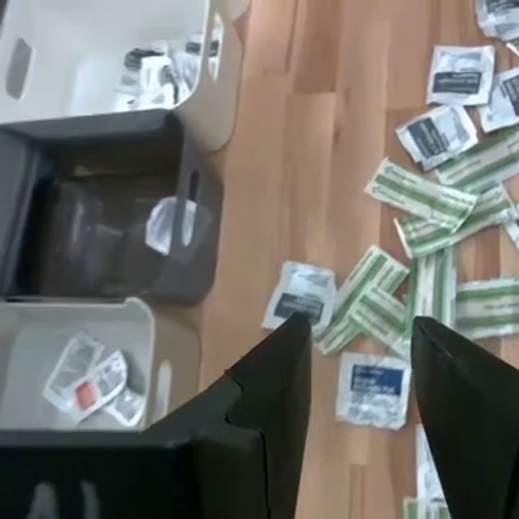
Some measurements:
[INFO] left or right from the jaws to the white bin seen at (20, 359): Left
[INFO] the white bin seen at (20, 359) depth along approach from the jaw tips: 24.6 centimeters
[INFO] the white bin seen at (20, 359) vertical alignment error from the tool axis, hand camera: 15.7 centimeters down
